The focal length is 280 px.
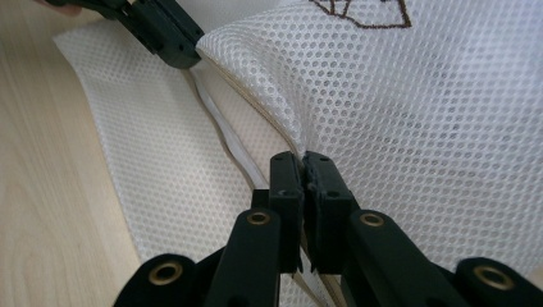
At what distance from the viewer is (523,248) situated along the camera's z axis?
119 mm

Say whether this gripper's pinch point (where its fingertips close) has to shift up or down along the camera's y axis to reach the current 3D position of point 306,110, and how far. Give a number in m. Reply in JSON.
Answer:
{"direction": "up", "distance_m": 0.030}

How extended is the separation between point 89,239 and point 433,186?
18.6 cm

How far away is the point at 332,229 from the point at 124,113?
16.9 cm

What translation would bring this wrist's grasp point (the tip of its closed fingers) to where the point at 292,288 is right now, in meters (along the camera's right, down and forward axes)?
(0.000, 0.049, 0.006)

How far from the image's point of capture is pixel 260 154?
0.163m

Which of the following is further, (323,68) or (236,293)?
(323,68)

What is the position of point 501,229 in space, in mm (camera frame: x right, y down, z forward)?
(103, 34, 123)

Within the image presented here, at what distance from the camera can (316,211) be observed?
80 millimetres

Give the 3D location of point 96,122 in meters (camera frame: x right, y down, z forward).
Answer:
(-0.119, -0.022, 0.189)

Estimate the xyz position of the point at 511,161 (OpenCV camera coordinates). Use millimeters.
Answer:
(109, 3, 125)

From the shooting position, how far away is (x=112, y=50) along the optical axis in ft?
0.642

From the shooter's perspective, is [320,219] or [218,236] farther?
[218,236]

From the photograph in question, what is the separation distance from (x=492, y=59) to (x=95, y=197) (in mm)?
227

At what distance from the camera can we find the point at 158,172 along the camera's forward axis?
0.556ft

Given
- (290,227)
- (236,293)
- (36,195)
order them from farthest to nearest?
(36,195)
(290,227)
(236,293)

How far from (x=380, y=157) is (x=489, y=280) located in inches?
3.87

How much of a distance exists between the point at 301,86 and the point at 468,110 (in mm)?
85

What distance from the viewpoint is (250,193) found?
0.515 feet

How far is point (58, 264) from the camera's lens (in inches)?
5.83

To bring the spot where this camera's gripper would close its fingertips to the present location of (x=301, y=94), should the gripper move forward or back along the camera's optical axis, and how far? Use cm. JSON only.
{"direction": "forward", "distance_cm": 2.4}

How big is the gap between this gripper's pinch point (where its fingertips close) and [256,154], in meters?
0.055

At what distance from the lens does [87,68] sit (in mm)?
199

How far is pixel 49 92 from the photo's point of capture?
20.4 cm

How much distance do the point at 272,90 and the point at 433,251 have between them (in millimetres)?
106

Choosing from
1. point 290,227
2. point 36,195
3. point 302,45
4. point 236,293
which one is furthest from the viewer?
point 36,195

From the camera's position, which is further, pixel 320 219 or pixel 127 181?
pixel 127 181
